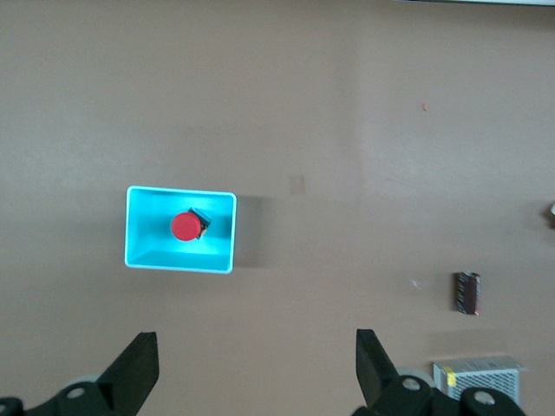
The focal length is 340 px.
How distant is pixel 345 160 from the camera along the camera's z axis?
518 mm

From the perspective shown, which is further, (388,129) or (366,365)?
(388,129)

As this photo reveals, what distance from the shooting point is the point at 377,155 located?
1.702 ft

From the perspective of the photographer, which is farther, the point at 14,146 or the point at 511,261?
the point at 511,261

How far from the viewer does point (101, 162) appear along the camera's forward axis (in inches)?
19.99

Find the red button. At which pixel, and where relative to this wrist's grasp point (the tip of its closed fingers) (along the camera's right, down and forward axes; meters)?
[184,226], offset (-0.115, -0.043, 0.277)

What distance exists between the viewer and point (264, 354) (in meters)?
0.536

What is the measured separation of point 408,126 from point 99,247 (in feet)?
1.686

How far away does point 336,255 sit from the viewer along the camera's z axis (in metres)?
0.528

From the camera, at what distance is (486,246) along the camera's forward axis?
53.4 centimetres

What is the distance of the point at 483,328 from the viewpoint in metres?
0.544

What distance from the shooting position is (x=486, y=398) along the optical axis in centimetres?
9.5

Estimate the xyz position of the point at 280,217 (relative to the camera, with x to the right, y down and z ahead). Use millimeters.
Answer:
(0, 8, 522)

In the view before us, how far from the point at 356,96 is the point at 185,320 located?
438 millimetres

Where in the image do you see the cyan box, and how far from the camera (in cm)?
(139, 230), 47.6 cm

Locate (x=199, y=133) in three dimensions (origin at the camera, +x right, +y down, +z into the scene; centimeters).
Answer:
(-12.2, -11.8, 50.9)

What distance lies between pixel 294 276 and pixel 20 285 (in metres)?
0.426

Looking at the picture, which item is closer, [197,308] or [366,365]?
[366,365]

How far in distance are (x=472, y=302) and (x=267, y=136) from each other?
0.411 meters
